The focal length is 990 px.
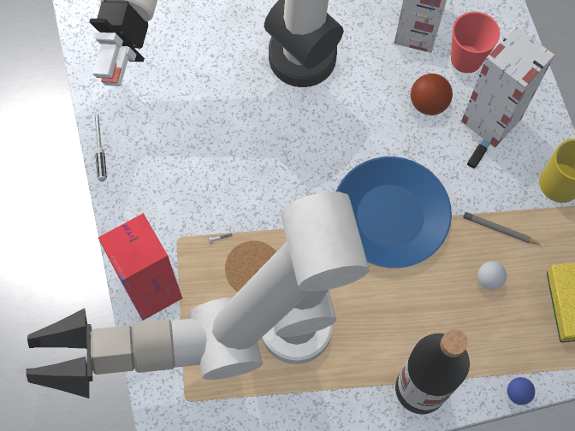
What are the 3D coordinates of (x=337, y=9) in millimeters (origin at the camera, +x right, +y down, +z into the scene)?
(85, -348, 1680)

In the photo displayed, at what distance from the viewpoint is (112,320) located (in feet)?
7.822

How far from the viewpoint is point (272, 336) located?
1447 mm

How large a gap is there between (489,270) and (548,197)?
0.177 metres

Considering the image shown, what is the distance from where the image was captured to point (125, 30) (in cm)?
121.7

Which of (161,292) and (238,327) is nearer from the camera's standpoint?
(238,327)

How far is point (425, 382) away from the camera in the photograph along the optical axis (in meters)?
1.267

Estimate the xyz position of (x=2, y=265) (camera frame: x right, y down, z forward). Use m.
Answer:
(-0.697, 0.123, 2.430)

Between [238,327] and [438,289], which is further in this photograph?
[438,289]

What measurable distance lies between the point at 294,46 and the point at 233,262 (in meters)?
0.346

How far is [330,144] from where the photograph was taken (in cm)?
159.3

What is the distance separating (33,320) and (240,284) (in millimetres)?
1039

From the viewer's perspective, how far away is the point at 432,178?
154.8cm

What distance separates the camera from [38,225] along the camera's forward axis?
2467mm

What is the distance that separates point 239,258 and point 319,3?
0.401m

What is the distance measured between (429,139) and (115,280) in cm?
54.6

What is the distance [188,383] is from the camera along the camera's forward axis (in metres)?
1.457

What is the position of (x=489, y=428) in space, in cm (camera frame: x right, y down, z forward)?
(46.9, 49.3, 230.2)

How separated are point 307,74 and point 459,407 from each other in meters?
0.572

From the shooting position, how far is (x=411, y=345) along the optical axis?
1480mm
